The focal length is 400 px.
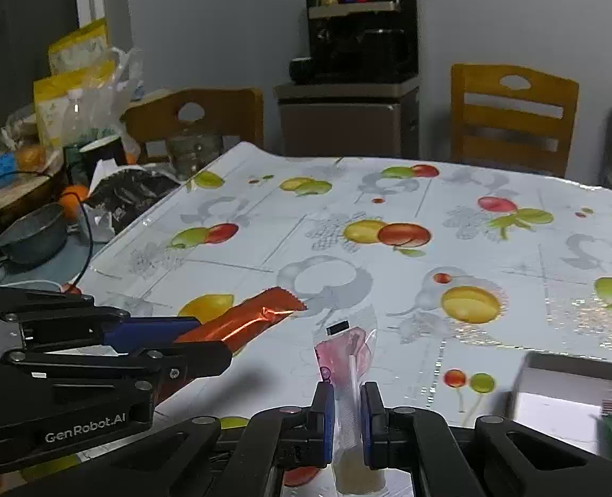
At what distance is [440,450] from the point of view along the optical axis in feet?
0.226

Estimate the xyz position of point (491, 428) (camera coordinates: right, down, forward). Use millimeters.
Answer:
(42, 40, 76)

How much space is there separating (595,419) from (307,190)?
481 mm

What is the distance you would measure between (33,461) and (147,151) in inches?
37.98

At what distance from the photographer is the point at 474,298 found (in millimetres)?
332

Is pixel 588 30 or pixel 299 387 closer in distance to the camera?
pixel 299 387

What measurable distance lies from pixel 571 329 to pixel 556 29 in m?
1.259

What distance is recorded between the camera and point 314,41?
1.341 meters

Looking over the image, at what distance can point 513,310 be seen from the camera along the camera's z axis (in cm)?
31.1

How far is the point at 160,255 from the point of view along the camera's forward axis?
0.478m

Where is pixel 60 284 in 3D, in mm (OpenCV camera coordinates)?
(-329, 37, 458)

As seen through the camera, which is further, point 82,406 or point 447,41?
point 447,41

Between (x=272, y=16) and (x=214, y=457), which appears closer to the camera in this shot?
(x=214, y=457)

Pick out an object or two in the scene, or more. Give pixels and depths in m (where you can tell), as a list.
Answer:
- clear pink snack packet [347, 374]
- grey box [569, 389]: 0.211 m
- bowl [31, 232]: 0.486 m

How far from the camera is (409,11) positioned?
1.168 meters

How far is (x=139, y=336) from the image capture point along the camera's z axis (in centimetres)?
19.4

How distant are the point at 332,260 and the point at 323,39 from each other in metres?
1.186

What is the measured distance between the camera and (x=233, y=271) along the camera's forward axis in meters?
0.422
